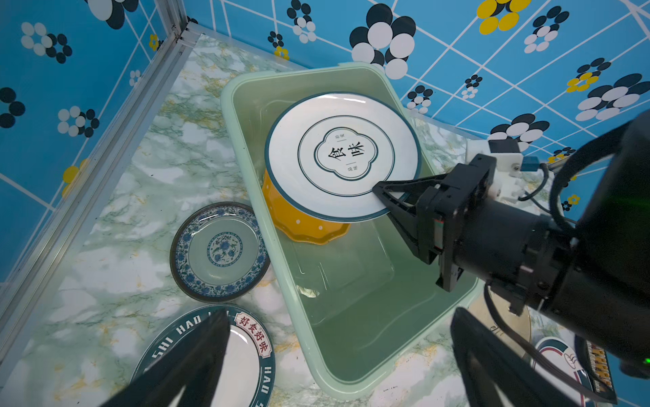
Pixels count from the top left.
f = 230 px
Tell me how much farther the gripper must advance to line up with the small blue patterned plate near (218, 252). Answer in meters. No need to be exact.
0.24

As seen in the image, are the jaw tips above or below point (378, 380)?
above

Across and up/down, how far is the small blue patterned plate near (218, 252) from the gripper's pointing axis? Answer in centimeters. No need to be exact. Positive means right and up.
[-20, -17]

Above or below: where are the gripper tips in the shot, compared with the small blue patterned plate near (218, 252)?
below

